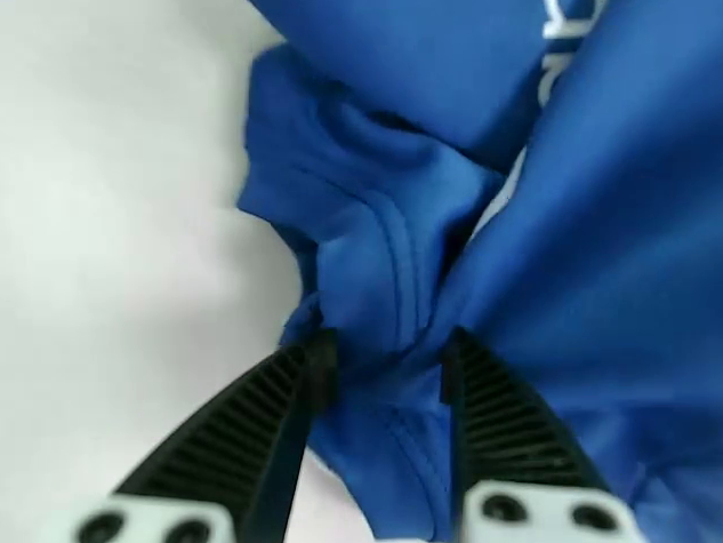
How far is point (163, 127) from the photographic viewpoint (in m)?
0.133

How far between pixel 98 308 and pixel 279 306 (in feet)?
0.171

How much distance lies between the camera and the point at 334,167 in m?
0.118

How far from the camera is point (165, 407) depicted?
153mm

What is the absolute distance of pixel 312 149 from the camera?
120 millimetres

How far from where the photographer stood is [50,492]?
0.165 meters

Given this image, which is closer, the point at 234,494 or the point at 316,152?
the point at 234,494

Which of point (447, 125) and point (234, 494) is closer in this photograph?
point (234, 494)

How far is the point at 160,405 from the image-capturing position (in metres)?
0.154

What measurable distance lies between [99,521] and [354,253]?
2.52 inches

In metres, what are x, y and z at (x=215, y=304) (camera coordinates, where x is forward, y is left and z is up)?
(0.144, 0.041, -0.009)

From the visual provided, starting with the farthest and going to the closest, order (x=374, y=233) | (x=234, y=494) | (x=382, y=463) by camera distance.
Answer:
1. (x=382, y=463)
2. (x=374, y=233)
3. (x=234, y=494)

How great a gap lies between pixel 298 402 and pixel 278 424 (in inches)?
0.40

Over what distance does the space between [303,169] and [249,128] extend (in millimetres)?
18

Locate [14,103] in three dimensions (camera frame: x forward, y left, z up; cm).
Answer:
(13.4, 9.1, 4.4)

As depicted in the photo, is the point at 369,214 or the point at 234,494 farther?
the point at 369,214

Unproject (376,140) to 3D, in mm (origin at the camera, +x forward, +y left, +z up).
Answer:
(113, -3, 29)

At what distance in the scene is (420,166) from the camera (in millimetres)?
109

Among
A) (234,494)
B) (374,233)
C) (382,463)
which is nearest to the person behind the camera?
(234,494)

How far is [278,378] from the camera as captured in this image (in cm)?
10.8

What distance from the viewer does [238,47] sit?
0.414 ft

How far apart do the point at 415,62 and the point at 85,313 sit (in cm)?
11.4
